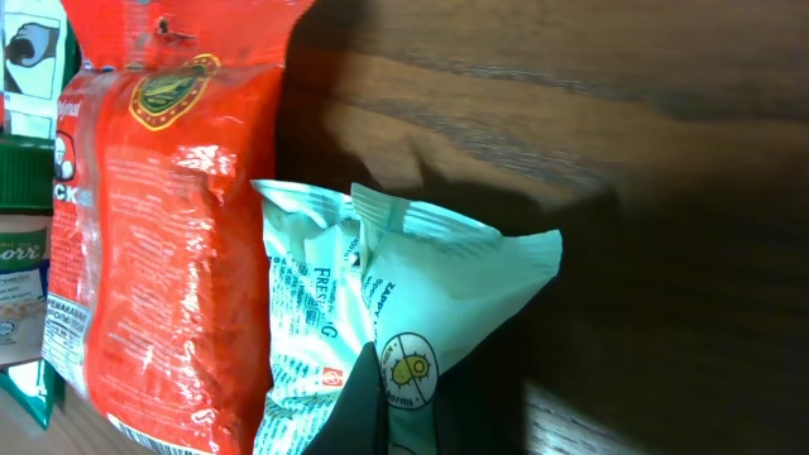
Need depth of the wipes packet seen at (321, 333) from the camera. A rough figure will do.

95 millimetres

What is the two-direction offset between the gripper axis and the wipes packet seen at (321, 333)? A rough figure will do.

18 millimetres left, then 9 millimetres up

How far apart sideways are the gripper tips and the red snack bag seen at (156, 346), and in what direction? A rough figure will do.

71 millimetres left

